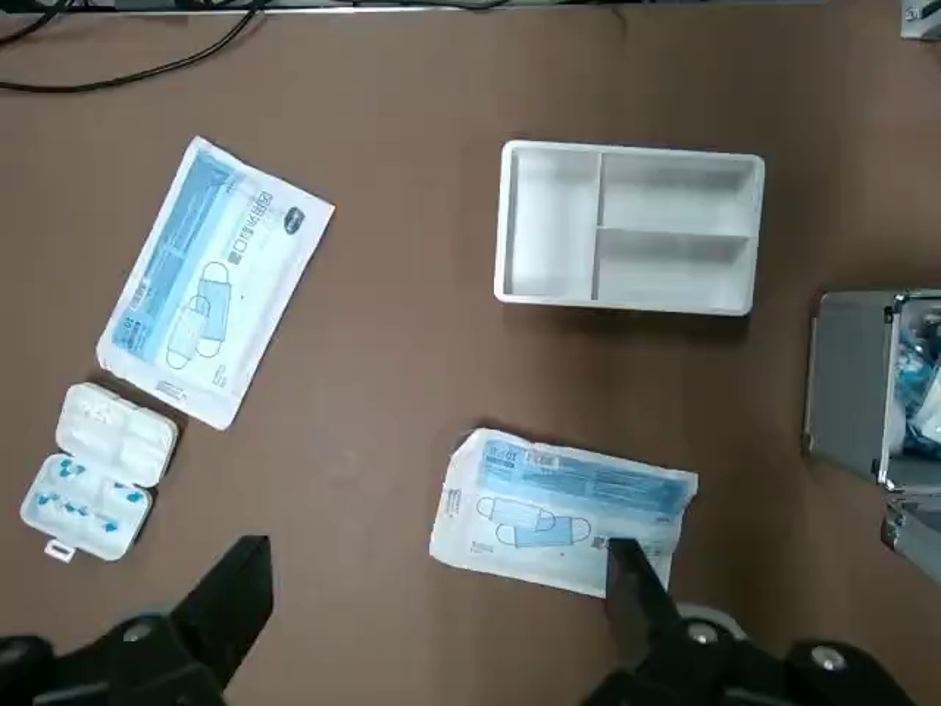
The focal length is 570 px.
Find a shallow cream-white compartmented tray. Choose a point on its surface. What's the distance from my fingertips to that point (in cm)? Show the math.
Where the fingertips would meet: pixel (442, 546), depth ≈ 15.6 cm
Shallow cream-white compartmented tray: pixel (606, 227), depth ≈ 54.0 cm
Ahead = object depth - fingertip depth = 54.0 - 15.6 = 38.4 cm
Right of the fingertips ≈ 13.5 cm
Down from the fingertips ≈ -17.8 cm
Total distance = sqrt(ahead^2 + right^2 + down^2) = sqrt(38.4^2 + 13.5^2 + (-17.8)^2) = 44.4 cm
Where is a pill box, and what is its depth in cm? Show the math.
Location: (90, 500)
Opposite edges: (63, 561), (128, 401)
Size in pixels = sqrt((128 - 63)^2 + (561 - 401)^2) = 173 px
True size ≈ 17.7 cm
Distance = focal length * true size / size in pixels = 570 * 17.7 / 173 = 58.3 cm
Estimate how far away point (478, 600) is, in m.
0.582
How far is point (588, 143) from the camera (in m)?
0.539
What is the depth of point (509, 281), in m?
0.541
